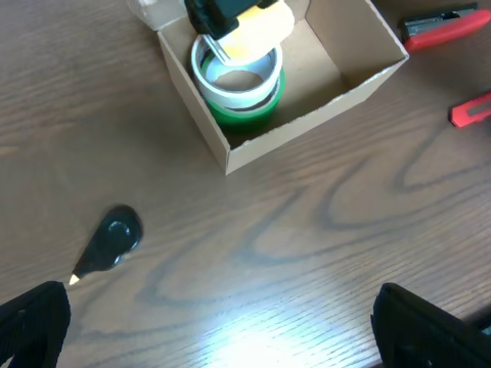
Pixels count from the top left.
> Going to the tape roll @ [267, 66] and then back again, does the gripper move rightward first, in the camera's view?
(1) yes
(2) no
1
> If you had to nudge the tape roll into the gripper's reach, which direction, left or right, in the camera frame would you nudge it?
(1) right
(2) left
2
